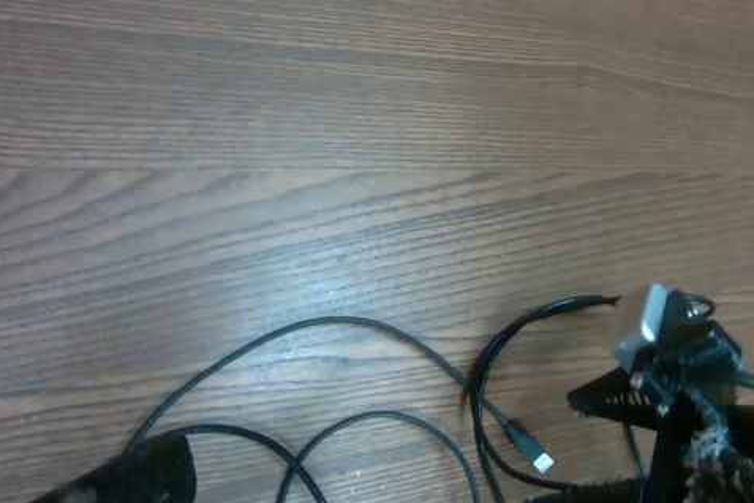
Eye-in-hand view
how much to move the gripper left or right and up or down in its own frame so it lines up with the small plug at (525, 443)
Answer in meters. 0.05 m right, then 0.20 m down
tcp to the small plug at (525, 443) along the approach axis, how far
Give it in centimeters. 22 cm
